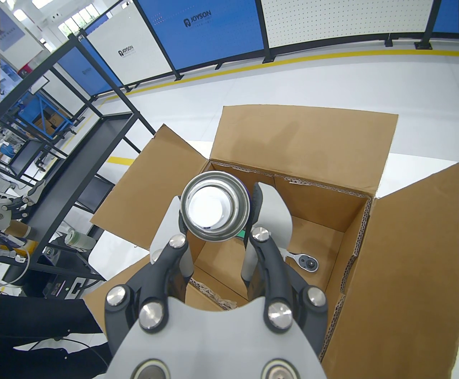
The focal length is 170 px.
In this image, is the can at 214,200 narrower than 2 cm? no
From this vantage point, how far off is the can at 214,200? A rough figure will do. 9 cm
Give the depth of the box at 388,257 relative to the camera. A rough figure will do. 18 cm
